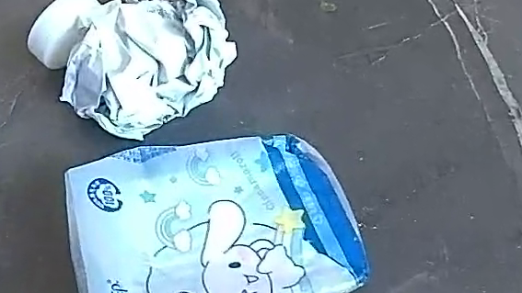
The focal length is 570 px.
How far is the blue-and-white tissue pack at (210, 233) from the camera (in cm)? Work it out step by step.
Actual span ≈ 7.6 cm
Edge pixels: (75, 273), (344, 194)
Apparent span = sqrt((344 - 75)^2 + (273 - 194)^2) = 280 px
Depth = focal length * actual span / apparent span = 570 * 7.6 / 280 = 15.5 cm
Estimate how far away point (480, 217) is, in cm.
16.7
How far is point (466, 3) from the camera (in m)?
0.23
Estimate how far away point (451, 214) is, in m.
0.17
